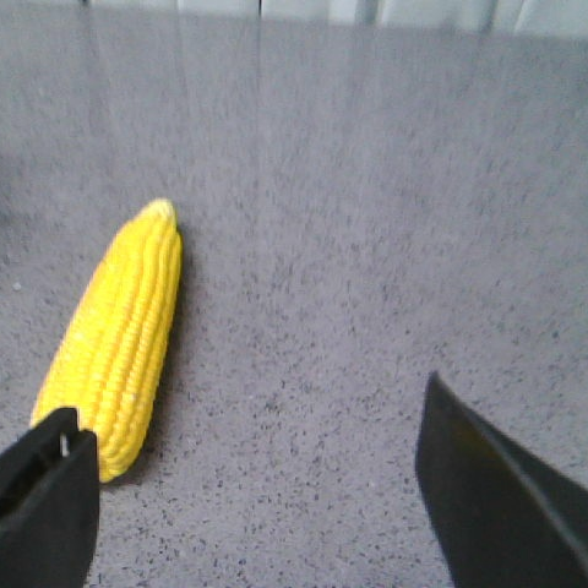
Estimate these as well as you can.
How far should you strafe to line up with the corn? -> 0.065 meters to the left
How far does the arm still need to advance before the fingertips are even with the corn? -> 0.142 meters
